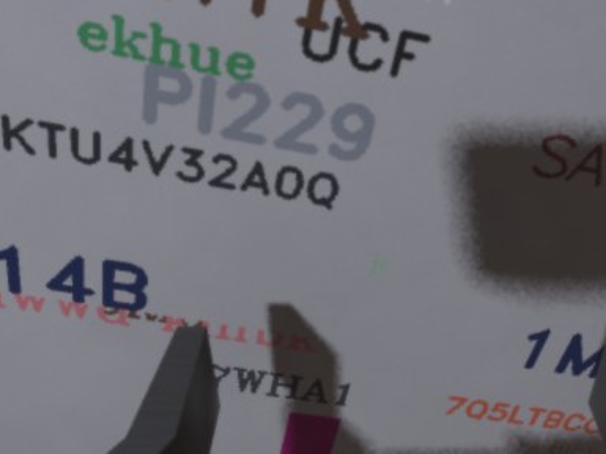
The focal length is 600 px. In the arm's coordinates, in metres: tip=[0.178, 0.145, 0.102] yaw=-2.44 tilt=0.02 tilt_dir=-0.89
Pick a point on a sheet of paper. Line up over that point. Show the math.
Sheet of paper: at (351, 153)
Going straight down, the gripper lands at: (399, 279)
Offset right in the image: about -0.010 m
Offset up in the image: about 0.031 m
Image right, in the arm's axes = (cos(yaw), sin(yaw)) = (cos(-2.44), sin(-2.44)) = (-0.764, -0.645)
Image up, in the arm's axes = (-sin(yaw), cos(yaw)) = (0.645, -0.764)
Move = offset right * image right + offset up * image up = -0.010 * (-0.764, -0.645) + 0.031 * (0.645, -0.764) = (0.028, -0.017) m
Goal = tip + move = (0.178, 0.145) + (0.028, -0.017) = (0.206, 0.128) m
Length of the move = sqrt(0.028^2 + (-0.017)^2) = 0.033 m
Already lined up (within 0.02 m)? 0.033 >= 0.02, so no
